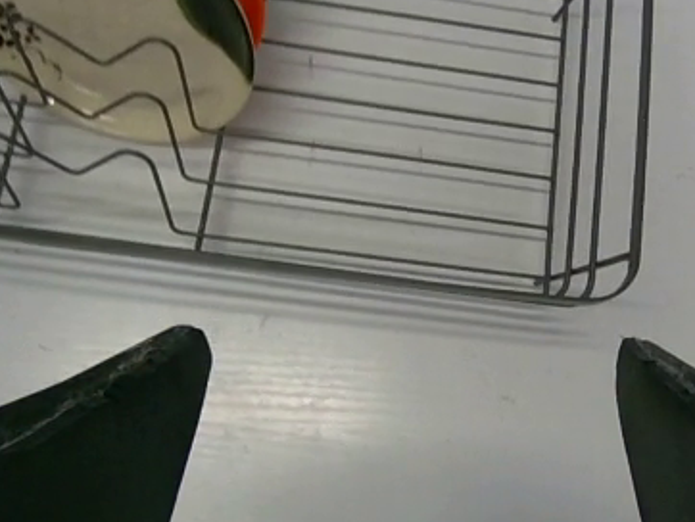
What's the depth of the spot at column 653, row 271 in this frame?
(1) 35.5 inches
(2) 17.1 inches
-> (2) 17.1 inches
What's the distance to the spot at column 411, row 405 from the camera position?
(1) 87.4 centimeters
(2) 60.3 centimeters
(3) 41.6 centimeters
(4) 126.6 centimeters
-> (3) 41.6 centimeters
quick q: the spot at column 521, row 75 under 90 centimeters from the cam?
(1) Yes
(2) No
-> (1) Yes
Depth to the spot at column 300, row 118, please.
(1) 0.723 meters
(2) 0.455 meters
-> (2) 0.455 meters
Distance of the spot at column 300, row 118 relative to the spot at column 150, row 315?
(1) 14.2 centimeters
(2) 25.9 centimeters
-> (1) 14.2 centimeters
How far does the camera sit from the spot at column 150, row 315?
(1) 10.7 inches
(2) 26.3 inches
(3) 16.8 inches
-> (3) 16.8 inches
